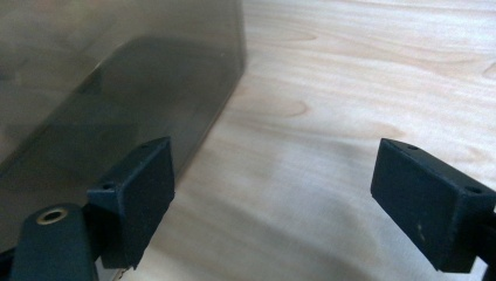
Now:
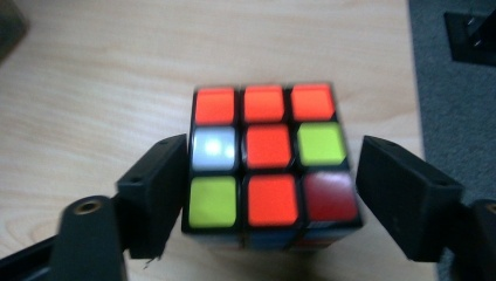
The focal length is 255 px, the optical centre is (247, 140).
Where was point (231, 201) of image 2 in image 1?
out of view
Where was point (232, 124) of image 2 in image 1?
out of view
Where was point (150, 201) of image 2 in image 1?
on the gripper
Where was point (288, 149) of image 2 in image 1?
out of view
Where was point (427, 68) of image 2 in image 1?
out of view
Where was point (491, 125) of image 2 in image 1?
out of view
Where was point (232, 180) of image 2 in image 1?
out of view
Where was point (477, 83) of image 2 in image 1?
out of view
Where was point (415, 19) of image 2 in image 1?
out of view
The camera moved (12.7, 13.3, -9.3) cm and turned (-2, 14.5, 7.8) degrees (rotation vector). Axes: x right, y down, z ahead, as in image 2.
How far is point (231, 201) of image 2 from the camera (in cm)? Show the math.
Same point in image 1: out of view, so can't triangulate
Estimated depth ≈ 7.5 cm
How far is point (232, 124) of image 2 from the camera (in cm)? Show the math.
Same point in image 1: out of view, so can't triangulate
Estimated depth ≈ 8.9 cm
